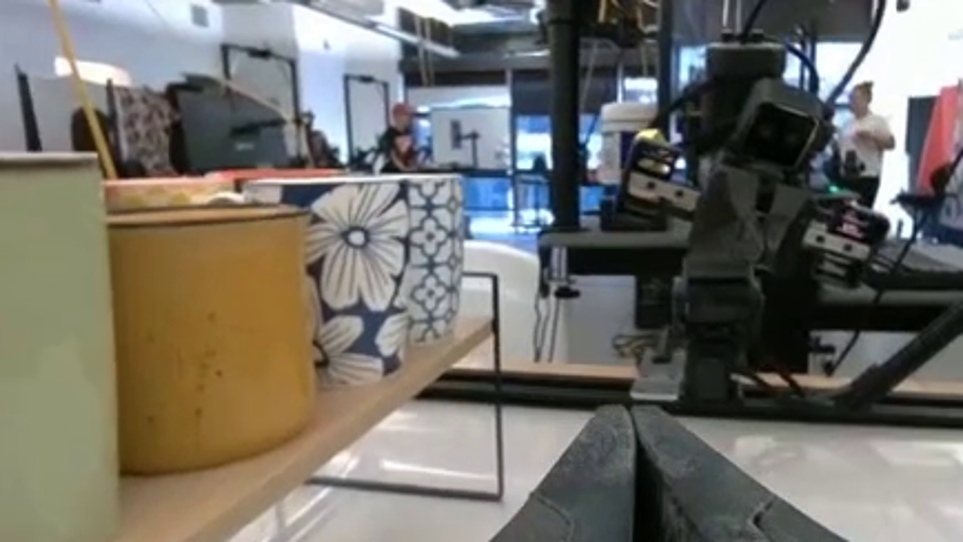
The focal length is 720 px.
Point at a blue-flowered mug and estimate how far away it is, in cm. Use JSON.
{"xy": [360, 216], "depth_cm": 35.6}
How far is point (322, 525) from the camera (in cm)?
54.7
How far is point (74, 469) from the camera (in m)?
0.207
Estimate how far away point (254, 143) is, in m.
4.340
